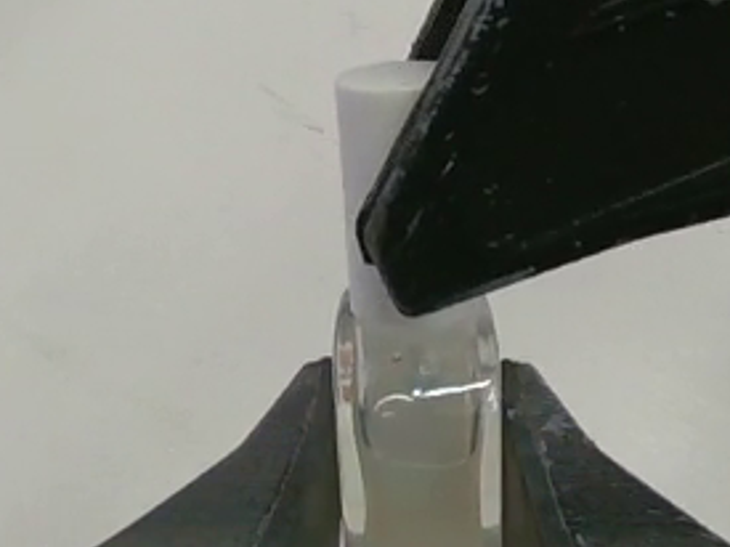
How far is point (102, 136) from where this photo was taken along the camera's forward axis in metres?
0.673

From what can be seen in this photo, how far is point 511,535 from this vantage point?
0.390ft

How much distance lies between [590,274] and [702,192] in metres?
0.520

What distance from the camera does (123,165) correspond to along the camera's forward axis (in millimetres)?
661

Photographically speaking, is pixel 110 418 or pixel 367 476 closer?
pixel 367 476

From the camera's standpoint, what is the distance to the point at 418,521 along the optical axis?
0.129 m

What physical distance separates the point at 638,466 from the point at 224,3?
0.427 m

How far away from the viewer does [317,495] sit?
0.106 meters

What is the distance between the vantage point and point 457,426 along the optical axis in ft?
0.411

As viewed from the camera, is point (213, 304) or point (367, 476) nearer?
point (367, 476)

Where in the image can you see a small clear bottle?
(420, 476)

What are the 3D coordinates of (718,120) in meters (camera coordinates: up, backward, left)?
(0.016, -0.109, -0.038)

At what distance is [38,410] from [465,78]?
0.505 meters

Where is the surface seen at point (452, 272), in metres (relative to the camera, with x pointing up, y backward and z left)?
(0.000, -0.117, -0.010)

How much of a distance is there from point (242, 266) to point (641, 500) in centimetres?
53.5

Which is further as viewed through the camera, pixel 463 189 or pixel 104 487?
pixel 104 487

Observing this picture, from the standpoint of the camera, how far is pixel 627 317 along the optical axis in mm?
605

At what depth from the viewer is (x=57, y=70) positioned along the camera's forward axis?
704 mm
